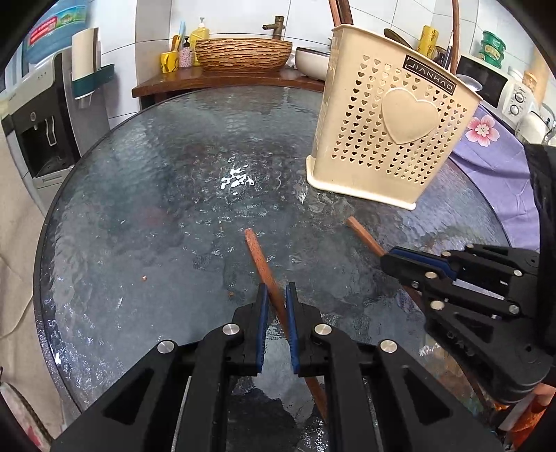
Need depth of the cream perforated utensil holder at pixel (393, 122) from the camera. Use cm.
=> 13.7
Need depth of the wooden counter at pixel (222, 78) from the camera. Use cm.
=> 54.4
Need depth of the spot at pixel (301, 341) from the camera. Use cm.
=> 7.3
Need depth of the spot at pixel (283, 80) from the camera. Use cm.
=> 57.8
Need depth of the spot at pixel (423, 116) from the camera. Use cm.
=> 12.5
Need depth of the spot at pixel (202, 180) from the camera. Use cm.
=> 19.3
